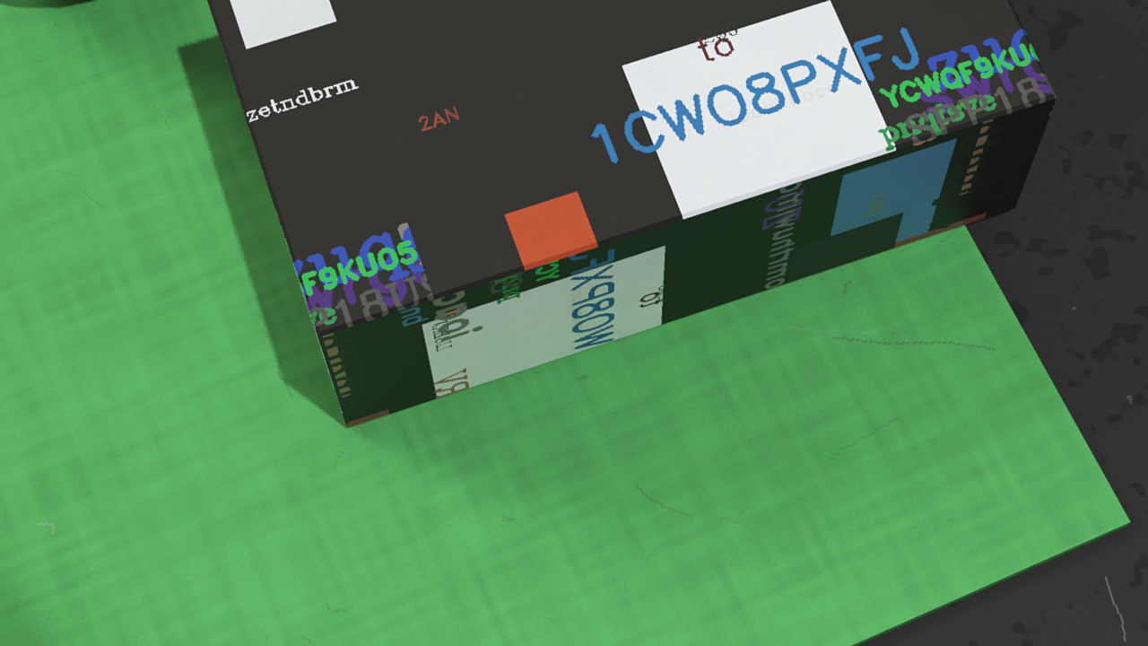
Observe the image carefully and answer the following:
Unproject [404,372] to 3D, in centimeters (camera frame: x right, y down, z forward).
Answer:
(-3.7, 1.1, 50.5)

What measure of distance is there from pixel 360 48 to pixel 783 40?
0.092m

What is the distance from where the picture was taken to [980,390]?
525mm

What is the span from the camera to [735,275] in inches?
20.46

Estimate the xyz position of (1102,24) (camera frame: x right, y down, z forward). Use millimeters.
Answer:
(130, -74, 564)

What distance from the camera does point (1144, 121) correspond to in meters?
0.553

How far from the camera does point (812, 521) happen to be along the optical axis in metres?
0.514

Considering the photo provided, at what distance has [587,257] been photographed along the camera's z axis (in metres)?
0.482

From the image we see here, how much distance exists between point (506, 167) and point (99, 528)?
0.414 ft

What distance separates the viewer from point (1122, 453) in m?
0.522

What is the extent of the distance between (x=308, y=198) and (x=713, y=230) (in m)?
0.087

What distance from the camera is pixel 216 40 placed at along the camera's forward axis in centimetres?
56.3

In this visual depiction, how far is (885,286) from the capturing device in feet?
1.756

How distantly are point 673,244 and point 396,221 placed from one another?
6.0 centimetres

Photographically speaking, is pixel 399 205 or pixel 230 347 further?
pixel 230 347

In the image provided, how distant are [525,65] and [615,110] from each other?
0.074ft

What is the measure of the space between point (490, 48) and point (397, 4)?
0.023 meters

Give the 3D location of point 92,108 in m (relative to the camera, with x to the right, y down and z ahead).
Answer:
(-0.117, -0.052, 0.557)

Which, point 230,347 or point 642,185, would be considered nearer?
point 642,185

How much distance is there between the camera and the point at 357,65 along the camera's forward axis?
495 millimetres
